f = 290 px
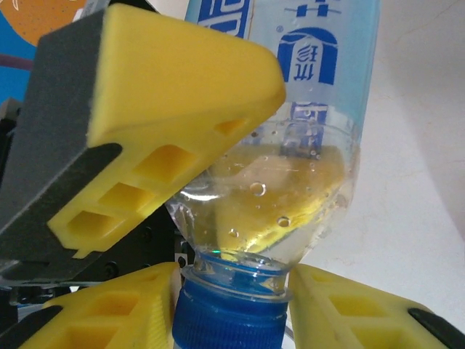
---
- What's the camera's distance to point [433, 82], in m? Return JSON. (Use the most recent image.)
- {"estimate_m": 0.293}
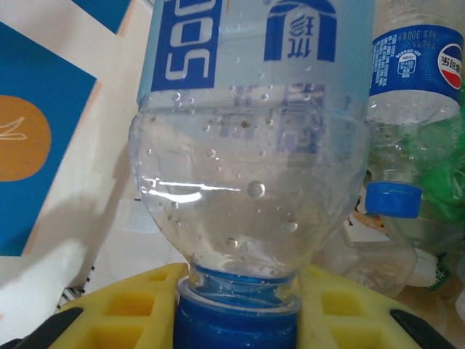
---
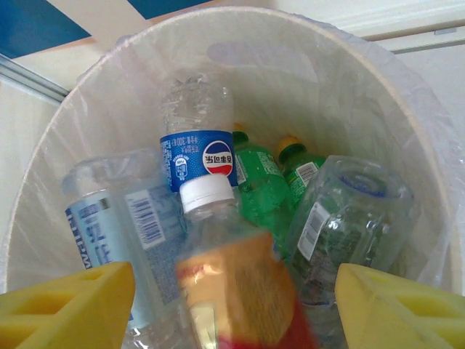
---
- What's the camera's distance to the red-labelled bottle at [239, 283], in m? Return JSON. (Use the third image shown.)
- {"estimate_m": 0.133}
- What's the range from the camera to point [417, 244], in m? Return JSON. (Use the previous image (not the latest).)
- {"estimate_m": 0.220}
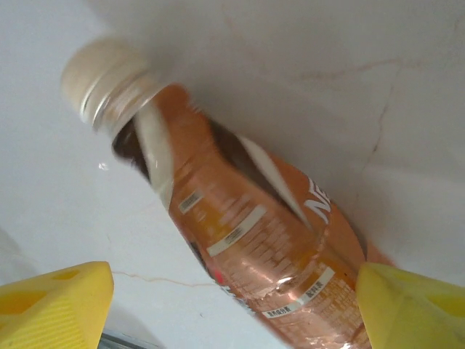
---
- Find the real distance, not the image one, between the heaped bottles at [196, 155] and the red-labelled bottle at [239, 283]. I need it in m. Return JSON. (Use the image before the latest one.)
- {"estimate_m": 0.093}
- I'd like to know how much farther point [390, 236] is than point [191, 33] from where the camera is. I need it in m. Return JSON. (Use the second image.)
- {"estimate_m": 0.112}
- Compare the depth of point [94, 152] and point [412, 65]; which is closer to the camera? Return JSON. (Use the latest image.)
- {"estimate": "point [412, 65]"}
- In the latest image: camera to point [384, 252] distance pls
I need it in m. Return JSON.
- {"estimate_m": 0.142}
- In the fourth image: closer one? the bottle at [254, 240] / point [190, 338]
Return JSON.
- {"estimate": "bottle at [254, 240]"}
